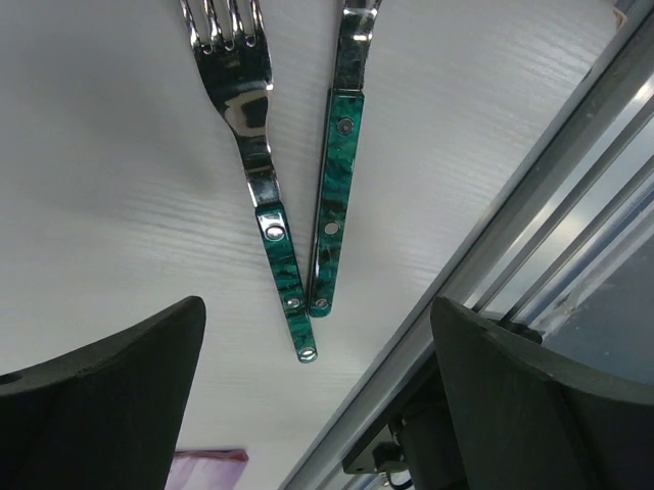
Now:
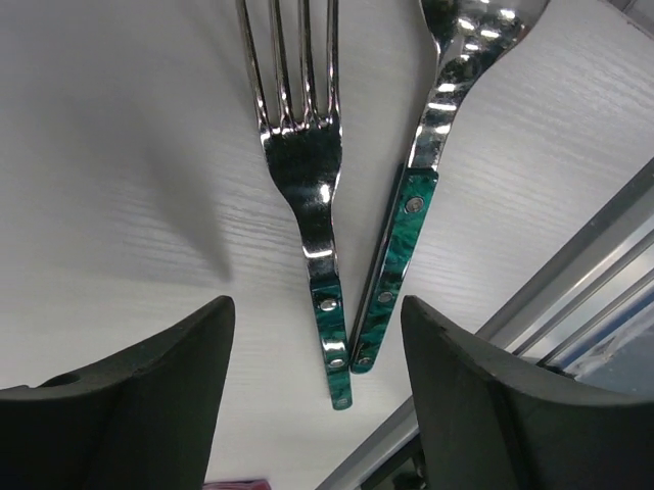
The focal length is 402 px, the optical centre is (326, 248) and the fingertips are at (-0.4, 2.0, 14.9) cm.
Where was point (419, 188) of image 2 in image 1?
[347, 109]
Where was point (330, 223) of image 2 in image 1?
[266, 146]
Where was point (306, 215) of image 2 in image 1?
[244, 138]
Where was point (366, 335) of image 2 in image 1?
[319, 272]
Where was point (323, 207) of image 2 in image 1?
[258, 127]
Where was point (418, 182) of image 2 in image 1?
[346, 102]
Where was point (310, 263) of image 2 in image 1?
[252, 187]
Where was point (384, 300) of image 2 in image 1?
[331, 232]
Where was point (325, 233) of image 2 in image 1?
[263, 156]
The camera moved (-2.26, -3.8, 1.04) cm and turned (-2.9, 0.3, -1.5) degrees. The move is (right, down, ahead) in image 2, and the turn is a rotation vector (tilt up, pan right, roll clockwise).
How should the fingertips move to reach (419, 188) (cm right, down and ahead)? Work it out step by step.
In image 1: (347, 109)
Lens distortion: small
Without the rotation = (347, 109) rotated by (2.9, -0.3, 1.5) degrees = (349, 86)
Parallax in y = 86 - 188 = -102 px
Pixels from centre = 86 - 248 = -162 px
Depth = (focal length · move down - pixels from centre · move ahead) / parallax = (402 · (-3.8) - (-162) · 1.04) / (-102) = (-1527.6 - (-168.48)) / (-102) = -1359.12 / (-102) = 13.3 cm
Right of the camera = (x - centre x) · depth / focal length = (419 - 326) · 13.3 / 402 = 3.1 cm
Down from the camera = (y - centre y) · depth / focal length = (188 - 248) · 13.3 / 402 = -2.0 cm
Offset = (right, down, depth) - fingertips = (3.1, -2.0, 13.3) - (-0.4, 2.0, 14.9) = (3.5, -4.0, -1.6) cm
Between the fingers? no
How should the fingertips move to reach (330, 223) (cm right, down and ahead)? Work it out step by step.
In image 1: (266, 146)
Lens distortion: small
Without the rotation = (266, 146) rotated by (2.9, -0.3, 1.5) degrees = (266, 122)
Parallax in y = 122 - 223 = -101 px
Pixels from centre = 122 - 248 = -126 px
Depth = (focal length · move down - pixels from centre · move ahead) / parallax = (402 · (-3.8) - (-126) · 1.04) / (-101) = (-1527.6 - (-131.04)) / (-101) = -1396.56 / (-101) = 13.8 cm
Right of the camera = (x - centre x) · depth / focal length = (330 - 326) · 13.8 / 402 = 0.1 cm
Down from the camera = (y - centre y) · depth / focal length = (223 - 248) · 13.8 / 402 = -0.9 cm
Offset = (right, down, depth) - fingertips = (0.1, -0.9, 13.8) - (-0.4, 2.0, 14.9) = (0.5, -2.9, -1.1) cm
Between the fingers? no
